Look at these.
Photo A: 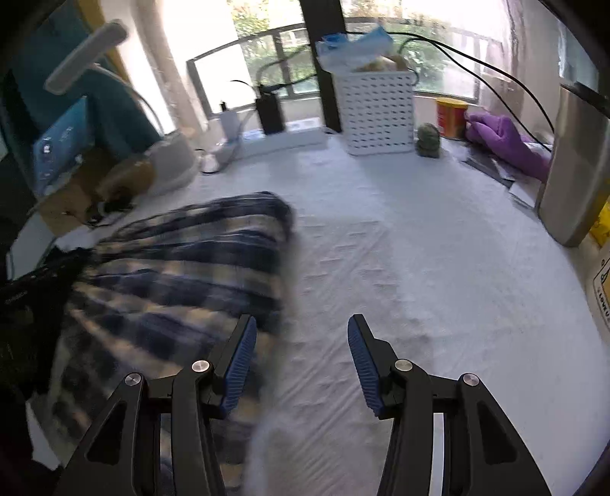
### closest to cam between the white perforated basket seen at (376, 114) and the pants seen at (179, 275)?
the pants

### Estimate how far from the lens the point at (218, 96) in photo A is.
1.580 meters

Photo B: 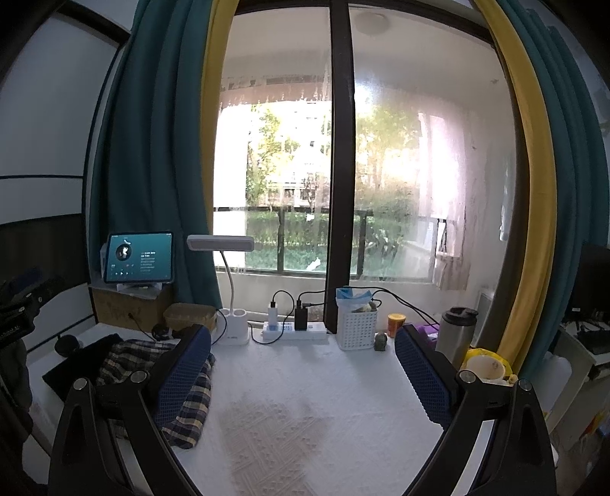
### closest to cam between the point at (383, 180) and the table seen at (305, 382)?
the table seen at (305, 382)

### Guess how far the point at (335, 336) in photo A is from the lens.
0.146 meters

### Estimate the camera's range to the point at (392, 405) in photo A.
0.063 meters

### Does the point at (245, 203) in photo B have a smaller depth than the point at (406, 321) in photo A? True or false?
false

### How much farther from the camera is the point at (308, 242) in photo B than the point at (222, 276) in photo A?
0.608 meters

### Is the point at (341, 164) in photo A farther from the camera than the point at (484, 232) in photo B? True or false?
false

